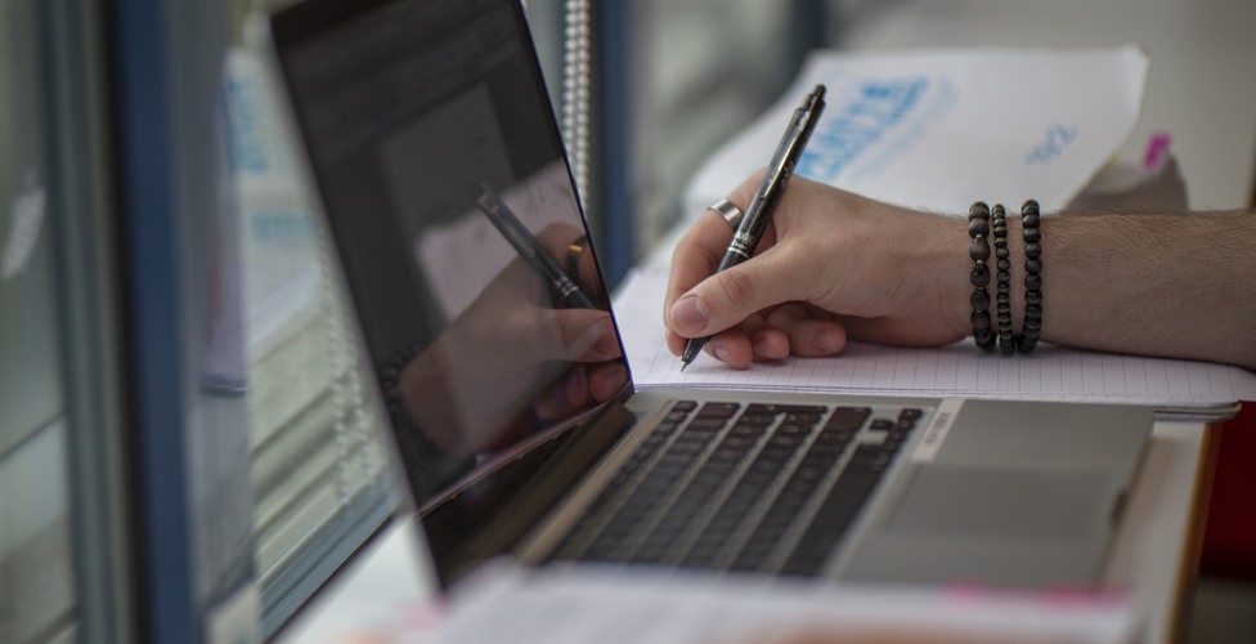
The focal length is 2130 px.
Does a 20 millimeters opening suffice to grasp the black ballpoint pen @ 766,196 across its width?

Yep.

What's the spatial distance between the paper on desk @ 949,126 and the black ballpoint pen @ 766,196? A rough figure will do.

310 millimeters.

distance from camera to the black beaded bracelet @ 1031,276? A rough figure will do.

969 millimeters.

